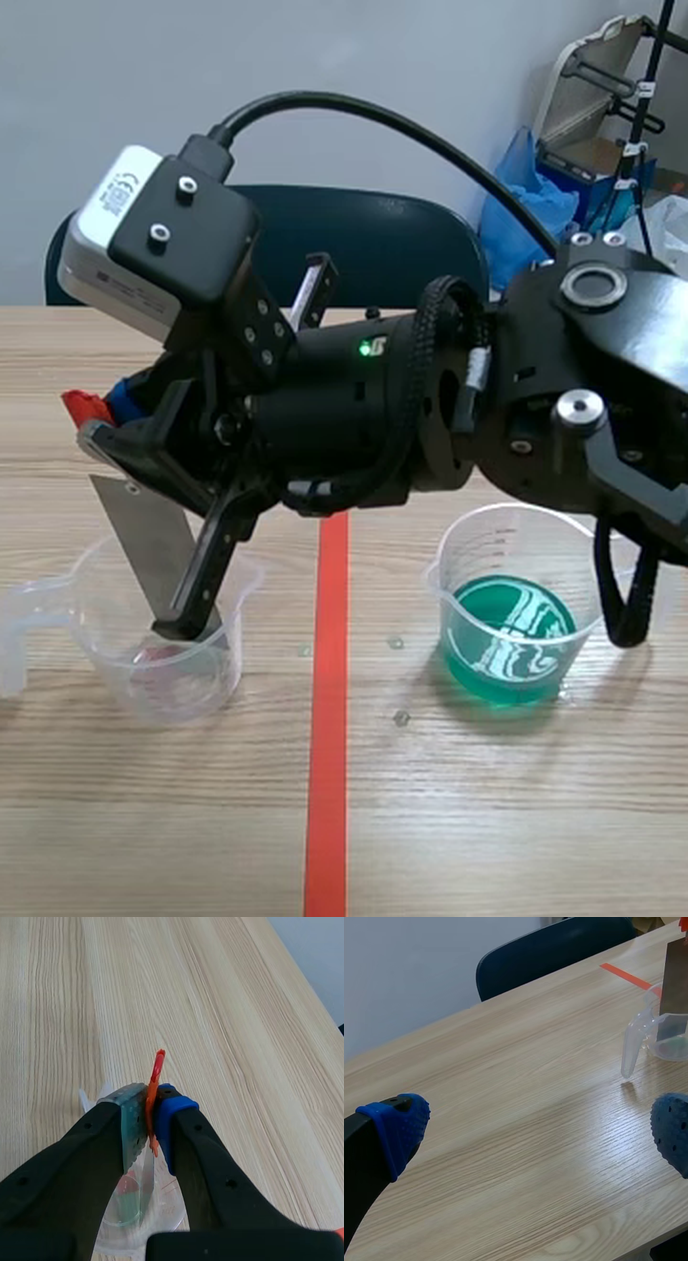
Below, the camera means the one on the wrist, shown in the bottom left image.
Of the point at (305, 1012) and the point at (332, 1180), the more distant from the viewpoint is the point at (305, 1012).
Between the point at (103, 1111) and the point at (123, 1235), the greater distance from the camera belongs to the point at (123, 1235).
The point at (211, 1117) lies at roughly 33 centimetres from the camera.
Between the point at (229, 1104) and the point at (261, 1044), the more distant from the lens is the point at (261, 1044).
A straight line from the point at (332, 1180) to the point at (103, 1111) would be 32 centimetres long.
